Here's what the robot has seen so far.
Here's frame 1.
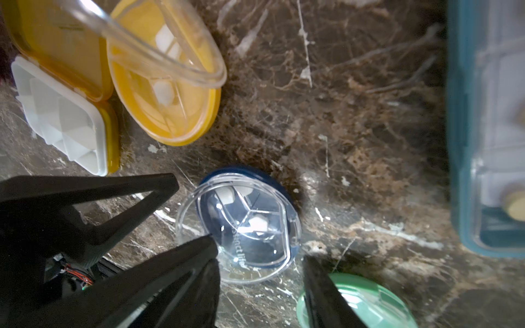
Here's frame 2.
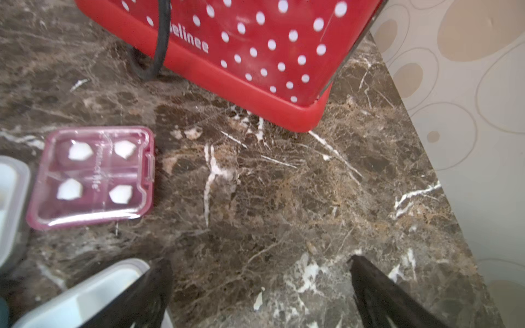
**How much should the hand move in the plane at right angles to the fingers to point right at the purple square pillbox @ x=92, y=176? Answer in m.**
0.13 left / 0.02 up

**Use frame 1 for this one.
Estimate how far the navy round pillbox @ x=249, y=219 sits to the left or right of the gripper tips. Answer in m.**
0.01 left

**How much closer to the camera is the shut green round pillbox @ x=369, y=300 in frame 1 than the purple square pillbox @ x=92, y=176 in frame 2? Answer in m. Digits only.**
0.03

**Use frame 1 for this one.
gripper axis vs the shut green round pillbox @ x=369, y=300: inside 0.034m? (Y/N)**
N.

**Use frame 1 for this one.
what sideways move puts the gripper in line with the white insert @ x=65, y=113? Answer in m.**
0.16 left

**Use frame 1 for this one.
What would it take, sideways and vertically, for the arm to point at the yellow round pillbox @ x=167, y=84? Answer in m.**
0.06 left / 0.08 up

